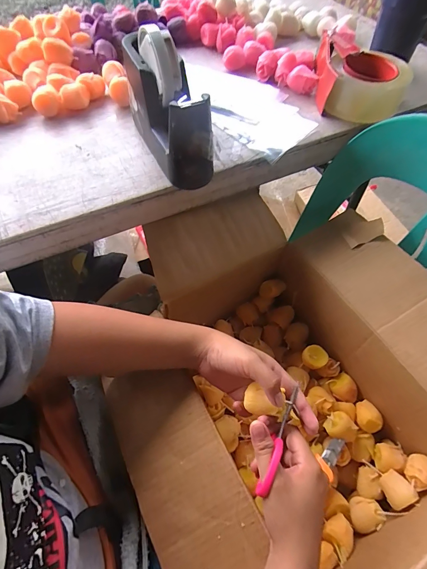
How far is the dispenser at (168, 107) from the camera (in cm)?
38.8
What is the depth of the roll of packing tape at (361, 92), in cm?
48.1
